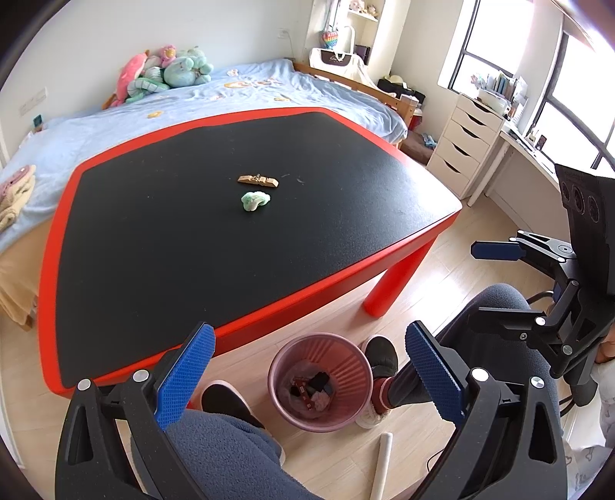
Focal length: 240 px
- Judging by depth only, is point (142, 285) nearer to the viewer than point (318, 62)?
- Yes
- camera to point (482, 224) longer than camera to point (185, 360)?
- Yes
- Locate the crumpled pale green scrap and estimate the distance from the camera (cm).
- (255, 200), 27.5 centimetres
- From where this photo was taken, how far away is the flat tan wrapper at (257, 179) (cm)?
- About 31.4 centimetres
- Estimate how far the pink ribbed bin at (321, 378) lies from point (271, 185) in the physical scene. Answer in cm.
- About 49.6 centimetres
